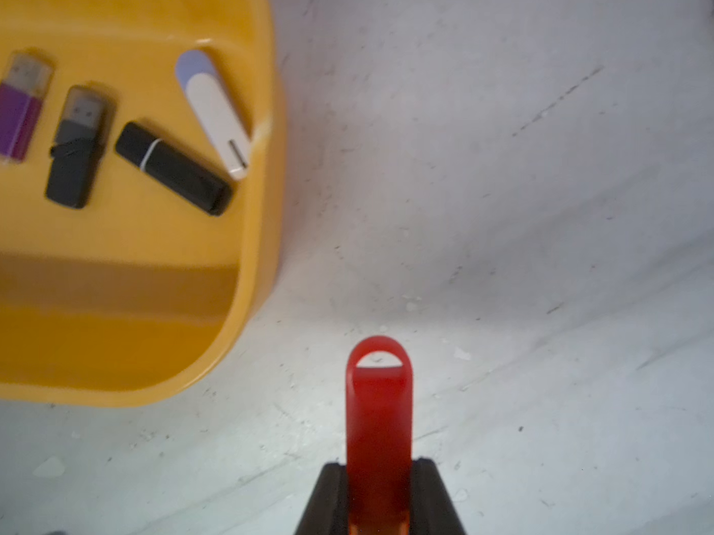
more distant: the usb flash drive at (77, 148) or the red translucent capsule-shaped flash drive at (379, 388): usb flash drive
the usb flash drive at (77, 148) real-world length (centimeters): 5
